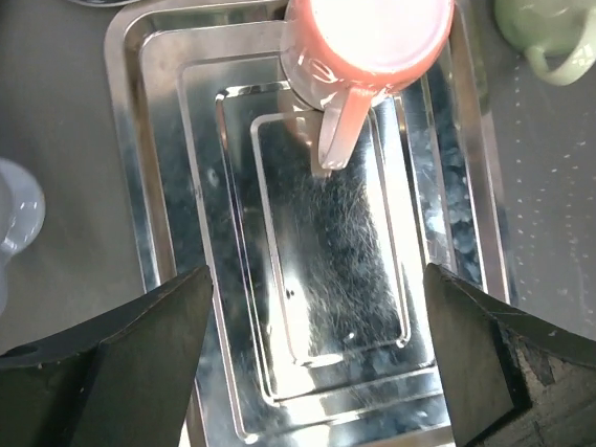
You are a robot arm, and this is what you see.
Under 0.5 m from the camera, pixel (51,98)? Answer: yes
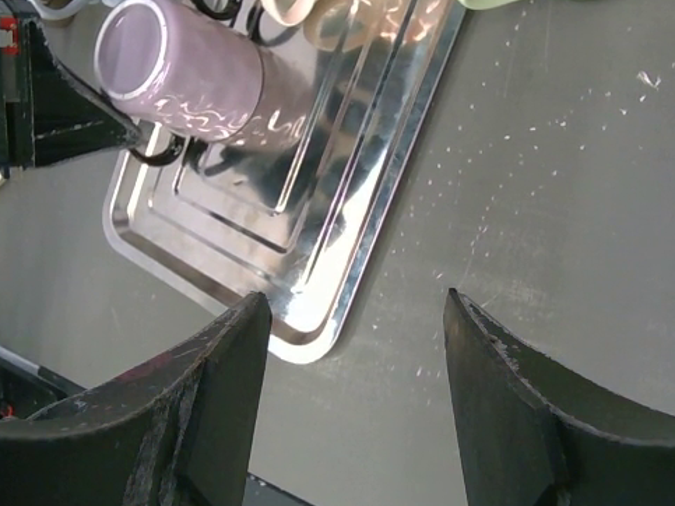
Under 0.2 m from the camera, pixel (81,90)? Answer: no
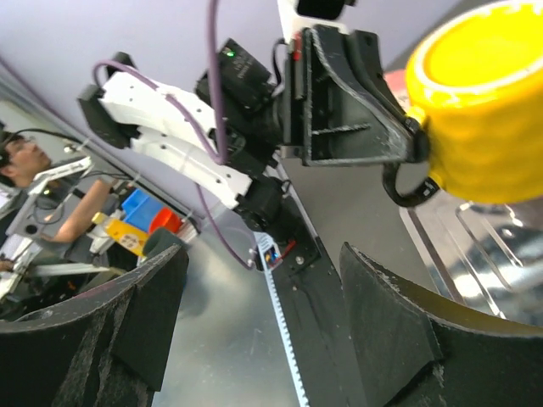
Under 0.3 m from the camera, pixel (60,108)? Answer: no
